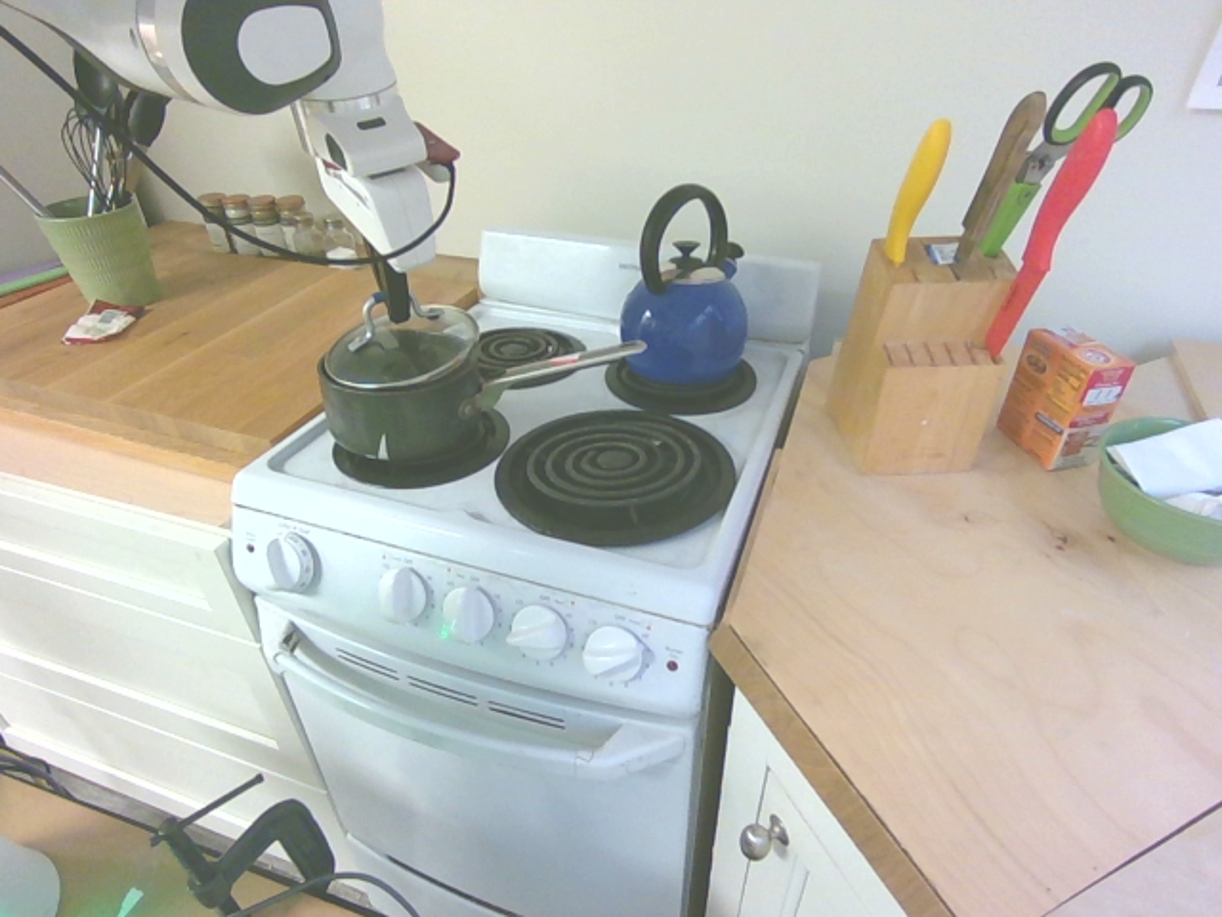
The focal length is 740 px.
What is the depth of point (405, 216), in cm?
58.3
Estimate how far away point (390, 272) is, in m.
0.69
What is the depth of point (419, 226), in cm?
59.2
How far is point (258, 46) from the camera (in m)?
0.48
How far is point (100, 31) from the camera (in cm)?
49.9
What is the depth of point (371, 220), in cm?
61.4
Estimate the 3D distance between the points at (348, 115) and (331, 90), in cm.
2.0
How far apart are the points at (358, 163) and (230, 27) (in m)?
0.11
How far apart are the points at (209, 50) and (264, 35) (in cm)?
3.6
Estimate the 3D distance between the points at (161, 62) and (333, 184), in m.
0.20
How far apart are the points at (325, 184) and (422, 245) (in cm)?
18.2
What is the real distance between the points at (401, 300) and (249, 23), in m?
0.28
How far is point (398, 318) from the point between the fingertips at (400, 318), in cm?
1.1
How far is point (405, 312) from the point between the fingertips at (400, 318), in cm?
1.4
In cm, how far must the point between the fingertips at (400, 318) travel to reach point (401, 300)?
2.7
